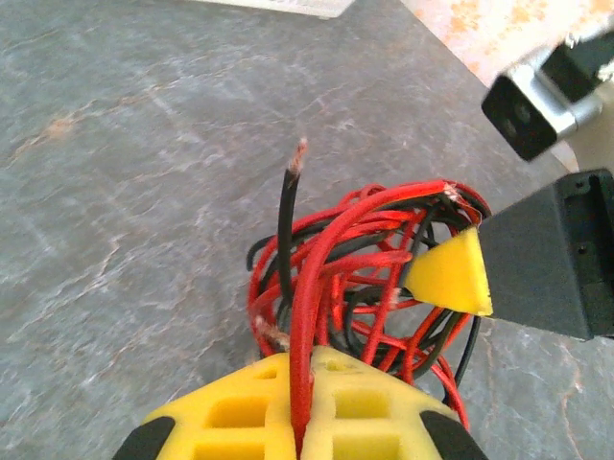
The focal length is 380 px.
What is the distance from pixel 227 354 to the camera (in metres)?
0.165

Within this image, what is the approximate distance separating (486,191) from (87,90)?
0.339m

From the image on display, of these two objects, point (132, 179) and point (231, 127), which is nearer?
point (132, 179)

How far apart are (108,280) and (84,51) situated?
157 mm

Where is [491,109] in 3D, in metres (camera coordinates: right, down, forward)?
(0.096, -0.061, 0.189)

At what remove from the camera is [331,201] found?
252mm

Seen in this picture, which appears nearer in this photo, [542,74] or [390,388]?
[390,388]

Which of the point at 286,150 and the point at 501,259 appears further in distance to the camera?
the point at 286,150

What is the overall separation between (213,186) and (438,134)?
0.268 metres

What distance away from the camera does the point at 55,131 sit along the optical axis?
7.46 inches

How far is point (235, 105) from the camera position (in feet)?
0.870

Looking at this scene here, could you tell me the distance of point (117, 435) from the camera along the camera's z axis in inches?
5.20

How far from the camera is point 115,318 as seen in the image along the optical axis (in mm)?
153

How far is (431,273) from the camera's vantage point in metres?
0.158

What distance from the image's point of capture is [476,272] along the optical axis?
0.464ft

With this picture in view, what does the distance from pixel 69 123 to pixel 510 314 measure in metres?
0.224

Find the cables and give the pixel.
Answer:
(365,260)

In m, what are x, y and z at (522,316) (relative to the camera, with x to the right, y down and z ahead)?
(0.080, 0.031, 0.135)
